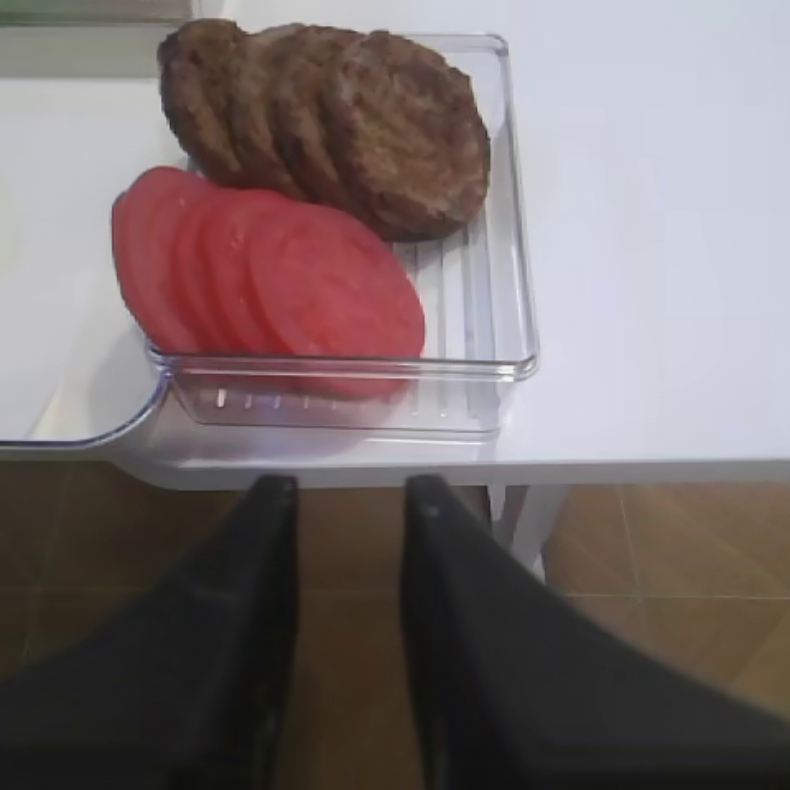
Question: Sideways distance, fingertips to the tomato slice at (148, 213)?
A. 6.9 cm to the right
B. 6.9 cm to the left
Answer: B

